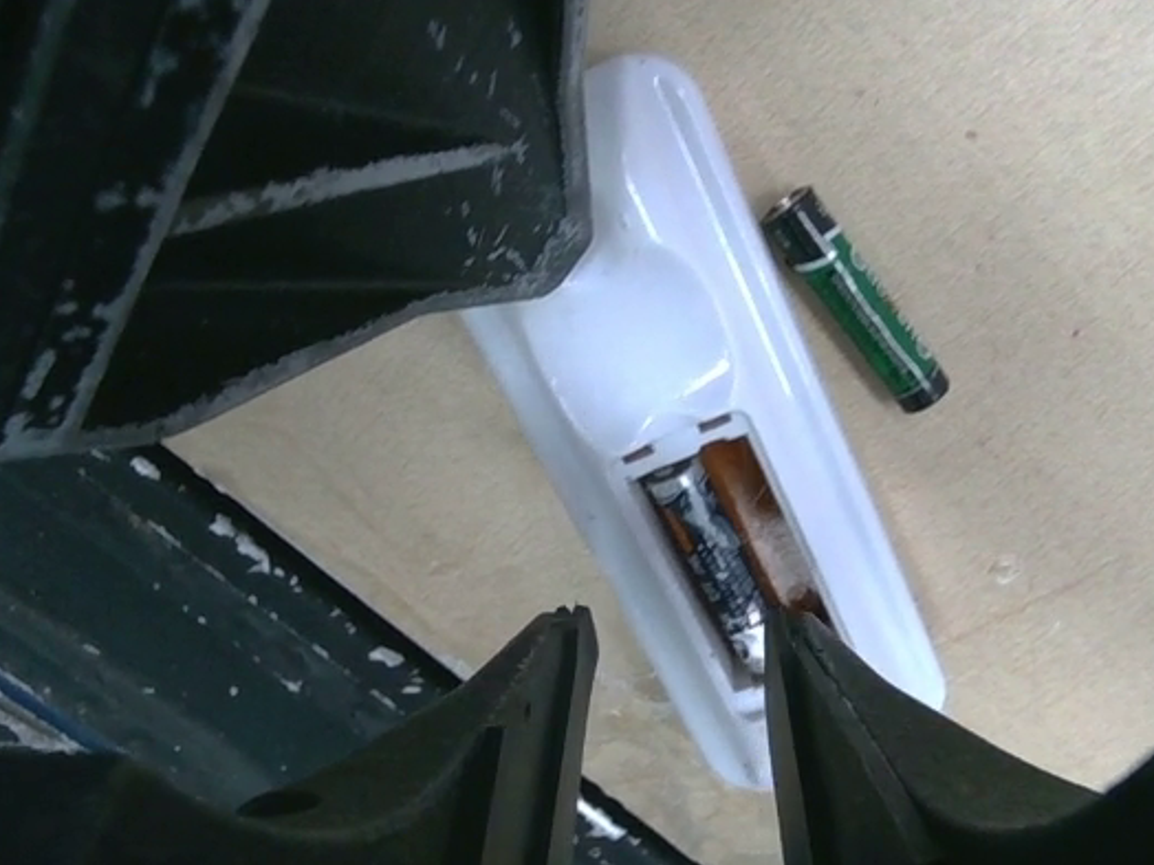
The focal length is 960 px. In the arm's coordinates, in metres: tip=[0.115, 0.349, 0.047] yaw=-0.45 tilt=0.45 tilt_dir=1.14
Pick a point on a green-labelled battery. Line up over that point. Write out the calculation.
Green-labelled battery: at (811, 243)
Spot straight below the gripper: (679, 558)
Offset right in the picture: about 0.021 m
Offset up in the picture: about 0.052 m
Picture right, in the arm's axes = (cos(yaw), sin(yaw)) = (cos(-0.45), sin(-0.45)) = (0.900, -0.435)
Picture up, in the arm's axes = (-sin(yaw), cos(yaw)) = (0.435, 0.900)
Move = offset right * picture right + offset up * picture up = 0.021 * (0.900, -0.435) + 0.052 * (0.435, 0.900) = (0.042, 0.038) m
Target = tip + move = (0.115, 0.349) + (0.042, 0.038) = (0.157, 0.387) m
Length of the move = sqrt(0.042^2 + 0.038^2) = 0.057 m
Lined up to begin with (within 0.02 m)? 0.057 >= 0.02, so no
